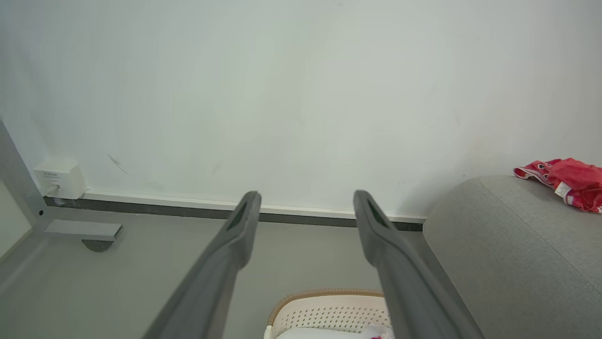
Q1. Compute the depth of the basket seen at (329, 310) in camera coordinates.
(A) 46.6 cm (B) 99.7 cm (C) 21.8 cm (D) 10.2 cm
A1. (A)

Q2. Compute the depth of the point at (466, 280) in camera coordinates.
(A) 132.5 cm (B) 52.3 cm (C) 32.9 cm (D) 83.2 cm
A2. (B)

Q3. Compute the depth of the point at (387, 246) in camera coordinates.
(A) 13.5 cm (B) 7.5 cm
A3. (B)

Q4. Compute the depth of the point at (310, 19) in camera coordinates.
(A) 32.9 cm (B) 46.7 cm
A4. (B)

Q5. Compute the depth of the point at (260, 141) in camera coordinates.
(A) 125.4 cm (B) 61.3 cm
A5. (B)

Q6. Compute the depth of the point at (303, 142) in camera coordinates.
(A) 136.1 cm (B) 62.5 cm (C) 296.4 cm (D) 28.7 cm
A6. (B)

